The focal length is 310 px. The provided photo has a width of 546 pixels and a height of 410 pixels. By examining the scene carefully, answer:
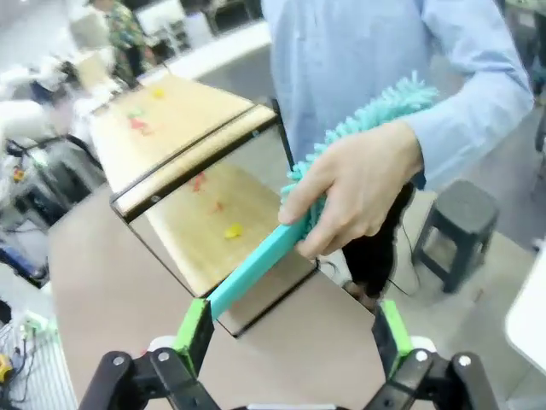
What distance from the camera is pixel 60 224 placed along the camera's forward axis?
93.5 centimetres

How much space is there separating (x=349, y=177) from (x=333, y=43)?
325mm

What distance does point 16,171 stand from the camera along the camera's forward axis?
1.784 metres

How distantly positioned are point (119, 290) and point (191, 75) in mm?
1370

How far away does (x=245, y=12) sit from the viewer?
199.82 inches

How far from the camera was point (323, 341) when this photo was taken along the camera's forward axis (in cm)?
48.1

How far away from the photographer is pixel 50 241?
0.888m

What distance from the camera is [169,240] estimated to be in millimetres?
499

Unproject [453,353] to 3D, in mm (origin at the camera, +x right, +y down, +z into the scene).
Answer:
(782, 608, 1070)

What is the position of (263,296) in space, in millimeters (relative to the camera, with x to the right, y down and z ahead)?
(-17, 160, 568)

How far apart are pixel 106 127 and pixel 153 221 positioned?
193mm

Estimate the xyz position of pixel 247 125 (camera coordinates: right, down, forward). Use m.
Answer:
(-0.027, -0.095, 0.330)

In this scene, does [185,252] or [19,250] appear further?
[19,250]

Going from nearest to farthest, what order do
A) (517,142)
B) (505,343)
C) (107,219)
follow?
(107,219) < (505,343) < (517,142)

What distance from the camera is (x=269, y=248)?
0.277 m

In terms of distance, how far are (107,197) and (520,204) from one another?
2.181 meters

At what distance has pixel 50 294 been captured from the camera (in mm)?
882

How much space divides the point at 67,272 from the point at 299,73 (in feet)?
2.681

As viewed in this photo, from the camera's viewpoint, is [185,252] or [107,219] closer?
[185,252]

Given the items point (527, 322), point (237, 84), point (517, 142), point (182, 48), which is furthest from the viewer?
point (182, 48)

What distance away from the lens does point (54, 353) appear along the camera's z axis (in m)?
0.735

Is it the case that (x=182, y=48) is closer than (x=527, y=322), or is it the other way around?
(x=527, y=322)

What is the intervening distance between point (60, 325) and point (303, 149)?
0.750 meters
